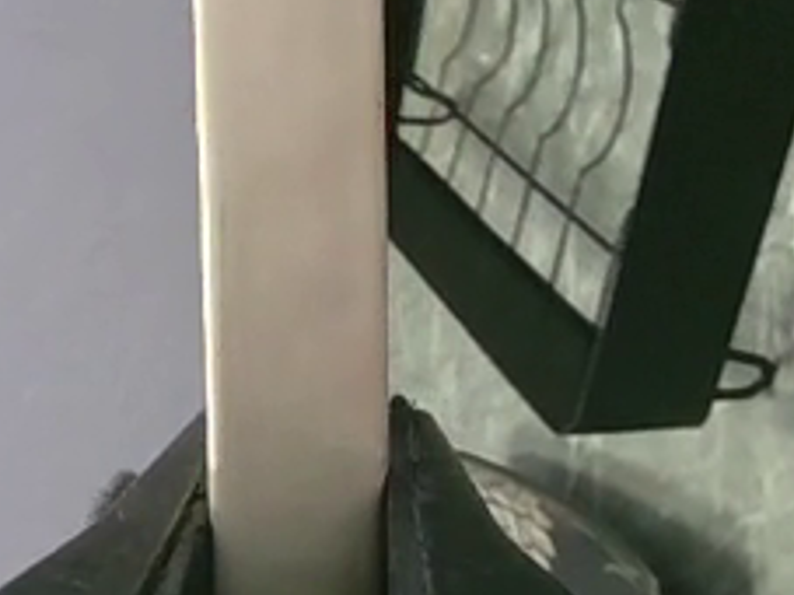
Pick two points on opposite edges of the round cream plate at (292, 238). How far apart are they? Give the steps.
Real size ~ 1.5 cm
Edge pixels: (203, 240), (381, 237)
Size in the image = sqrt((381 - 203)**2 + (240 - 237)**2) = 178 px
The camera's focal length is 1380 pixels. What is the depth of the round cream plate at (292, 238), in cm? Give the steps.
Depth = focal length * real size / size in the image = 1380 * 1.5 / 178 = 11.6 cm
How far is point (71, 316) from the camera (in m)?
0.929
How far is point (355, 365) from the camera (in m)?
0.114
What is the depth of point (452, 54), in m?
0.657
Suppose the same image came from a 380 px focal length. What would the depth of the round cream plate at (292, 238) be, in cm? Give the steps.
Depth = focal length * real size / size in the image = 380 * 1.5 / 178 = 3.2 cm
